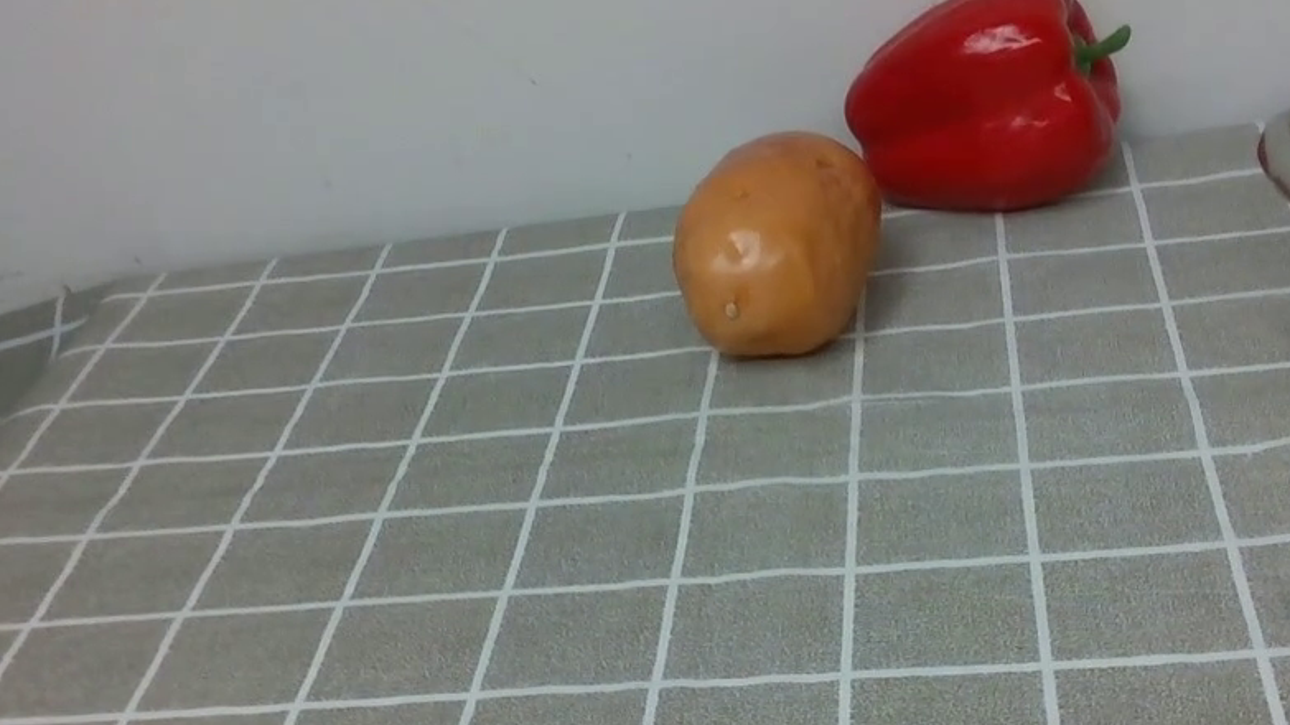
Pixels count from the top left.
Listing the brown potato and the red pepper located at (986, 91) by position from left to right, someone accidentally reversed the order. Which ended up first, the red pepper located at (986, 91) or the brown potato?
the red pepper
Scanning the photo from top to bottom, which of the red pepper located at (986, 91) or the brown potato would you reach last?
the brown potato
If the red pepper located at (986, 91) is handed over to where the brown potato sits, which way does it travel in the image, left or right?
left
